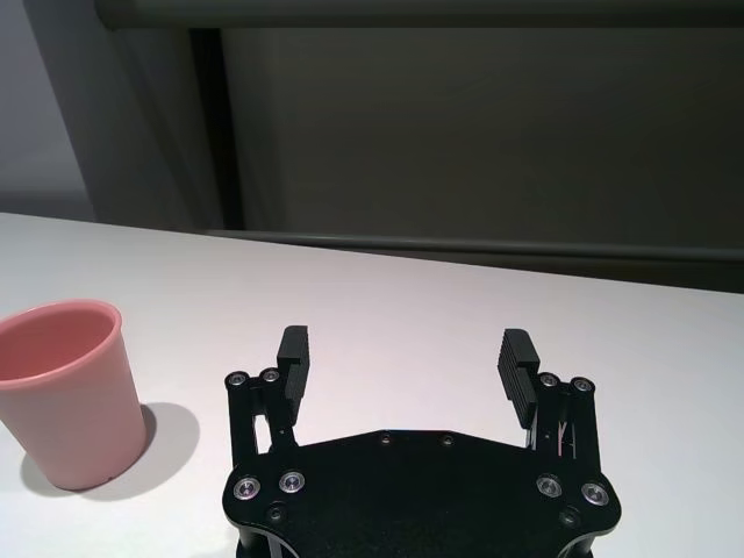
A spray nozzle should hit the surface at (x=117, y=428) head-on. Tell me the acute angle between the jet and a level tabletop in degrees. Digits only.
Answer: 6
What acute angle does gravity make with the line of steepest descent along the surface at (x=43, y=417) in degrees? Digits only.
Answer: 6
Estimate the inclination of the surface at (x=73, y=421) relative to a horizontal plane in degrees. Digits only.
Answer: 85
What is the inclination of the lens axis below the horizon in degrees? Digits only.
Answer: 30
